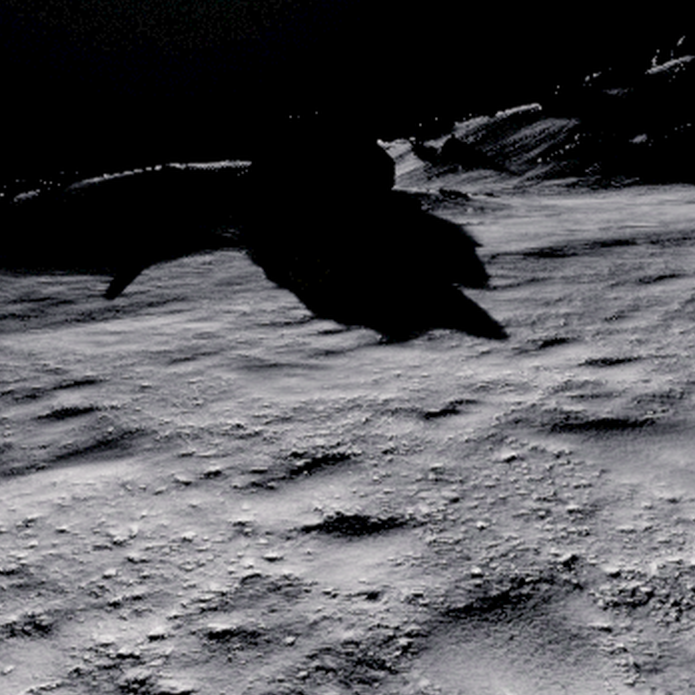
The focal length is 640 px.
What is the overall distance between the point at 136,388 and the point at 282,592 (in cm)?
464

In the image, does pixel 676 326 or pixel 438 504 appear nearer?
pixel 438 504

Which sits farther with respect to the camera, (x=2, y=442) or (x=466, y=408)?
(x=2, y=442)

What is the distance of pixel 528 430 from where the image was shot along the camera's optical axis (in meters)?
5.29

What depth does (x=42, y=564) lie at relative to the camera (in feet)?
12.5

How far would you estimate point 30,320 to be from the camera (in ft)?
42.6

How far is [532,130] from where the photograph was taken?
74724 millimetres

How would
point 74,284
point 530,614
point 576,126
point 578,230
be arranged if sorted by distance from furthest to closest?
1. point 576,126
2. point 578,230
3. point 74,284
4. point 530,614

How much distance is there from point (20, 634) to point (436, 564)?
2.24 m

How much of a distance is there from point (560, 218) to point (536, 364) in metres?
14.9

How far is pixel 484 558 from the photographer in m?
3.62

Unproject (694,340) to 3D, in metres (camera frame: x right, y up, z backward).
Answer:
(3.96, 0.05, -7.33)

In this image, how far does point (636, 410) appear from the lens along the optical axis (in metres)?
5.49

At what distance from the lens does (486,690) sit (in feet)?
8.63

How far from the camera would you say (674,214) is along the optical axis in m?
20.3

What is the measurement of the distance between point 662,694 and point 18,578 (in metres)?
3.44

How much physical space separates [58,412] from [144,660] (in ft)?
15.0

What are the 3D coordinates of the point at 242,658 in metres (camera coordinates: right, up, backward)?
(-0.49, -1.47, -2.89)

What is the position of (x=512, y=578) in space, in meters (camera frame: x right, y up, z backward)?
(0.91, -1.28, -3.41)

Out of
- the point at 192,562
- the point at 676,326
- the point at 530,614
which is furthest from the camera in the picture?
the point at 676,326

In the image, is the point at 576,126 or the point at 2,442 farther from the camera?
the point at 576,126

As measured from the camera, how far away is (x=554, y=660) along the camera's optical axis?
2784mm

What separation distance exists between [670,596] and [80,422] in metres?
5.54
